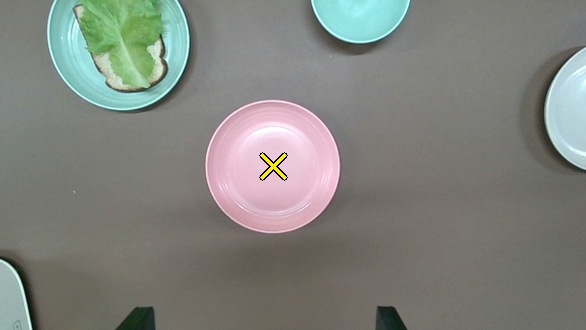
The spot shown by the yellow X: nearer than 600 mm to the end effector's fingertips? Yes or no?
Yes.

